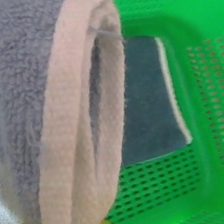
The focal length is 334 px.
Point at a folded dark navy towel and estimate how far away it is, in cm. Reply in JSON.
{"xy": [148, 107], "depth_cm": 33.4}
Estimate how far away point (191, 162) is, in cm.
36.0
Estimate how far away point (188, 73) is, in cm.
36.6
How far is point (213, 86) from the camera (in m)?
0.349
